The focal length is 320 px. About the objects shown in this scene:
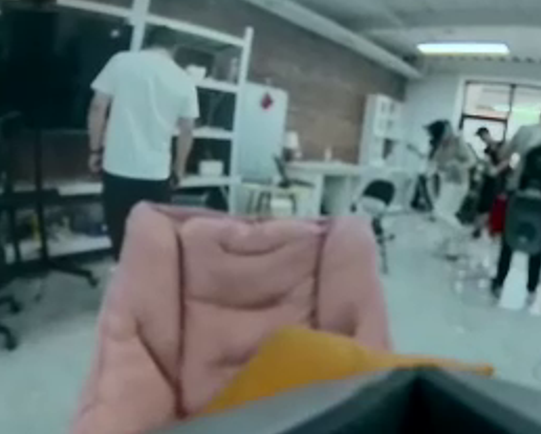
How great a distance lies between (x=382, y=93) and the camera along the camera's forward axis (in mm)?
5051

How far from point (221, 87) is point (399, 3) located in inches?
94.77

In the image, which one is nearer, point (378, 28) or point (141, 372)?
point (141, 372)

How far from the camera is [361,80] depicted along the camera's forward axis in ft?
15.362

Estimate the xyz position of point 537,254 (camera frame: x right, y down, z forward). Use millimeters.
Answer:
(2010, 321, 1822)

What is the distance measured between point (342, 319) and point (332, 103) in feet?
13.734

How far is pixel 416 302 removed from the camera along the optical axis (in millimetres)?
2061

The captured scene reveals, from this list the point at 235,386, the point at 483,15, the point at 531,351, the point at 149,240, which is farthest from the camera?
the point at 483,15

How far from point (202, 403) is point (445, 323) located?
166.0 centimetres

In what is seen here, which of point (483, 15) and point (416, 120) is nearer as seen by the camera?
point (483, 15)

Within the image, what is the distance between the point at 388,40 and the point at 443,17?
1.466 m

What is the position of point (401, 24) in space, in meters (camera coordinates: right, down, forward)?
(1.468, -2.512, 3.417)

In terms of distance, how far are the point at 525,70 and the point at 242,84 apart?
4333mm

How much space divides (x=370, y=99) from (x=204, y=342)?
15.982 feet

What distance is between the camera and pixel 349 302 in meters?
0.740

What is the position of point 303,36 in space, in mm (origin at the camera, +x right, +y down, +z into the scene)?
(276, -2342, 3889)

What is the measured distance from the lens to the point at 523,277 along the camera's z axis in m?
2.280

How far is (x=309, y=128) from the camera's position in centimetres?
428.4

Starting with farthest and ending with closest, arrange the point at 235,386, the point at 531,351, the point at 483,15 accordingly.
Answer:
the point at 483,15, the point at 531,351, the point at 235,386

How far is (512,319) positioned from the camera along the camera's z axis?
167.0 centimetres

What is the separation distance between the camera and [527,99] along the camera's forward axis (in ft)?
11.890

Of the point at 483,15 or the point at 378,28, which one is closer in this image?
the point at 483,15

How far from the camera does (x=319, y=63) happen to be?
4.138 metres
